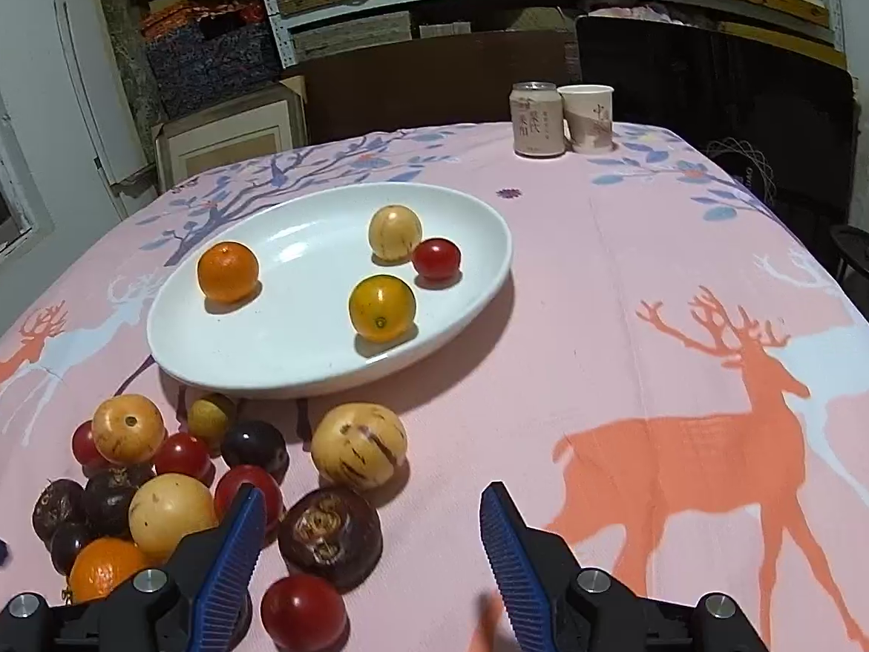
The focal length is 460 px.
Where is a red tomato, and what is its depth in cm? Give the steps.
Pixel: (436, 258)
Edges: (412, 259), (460, 259)
Span in the image = 460 - 412 = 48 px
Real span ~ 3.1 cm
Depth = focal length * real span / span in the image = 460 * 3.1 / 48 = 29.7 cm
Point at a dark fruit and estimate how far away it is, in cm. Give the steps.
Pixel: (329, 537)
Edges: (284, 514), (381, 555)
Span in the image = sqrt((381 - 284)**2 + (555 - 514)**2) = 105 px
Real span ~ 4.1 cm
Depth = focal length * real span / span in the image = 460 * 4.1 / 105 = 18.0 cm
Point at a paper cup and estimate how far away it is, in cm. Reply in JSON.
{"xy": [588, 117], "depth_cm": 44.0}
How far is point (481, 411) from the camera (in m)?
0.220
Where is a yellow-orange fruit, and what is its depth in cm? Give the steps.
Pixel: (381, 307)
Edges: (348, 310), (415, 310)
Span in the image = 415 - 348 = 67 px
Real span ~ 3.6 cm
Depth = focal length * real span / span in the image = 460 * 3.6 / 67 = 24.7 cm
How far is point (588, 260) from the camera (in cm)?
30.1
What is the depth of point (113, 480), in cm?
20.8
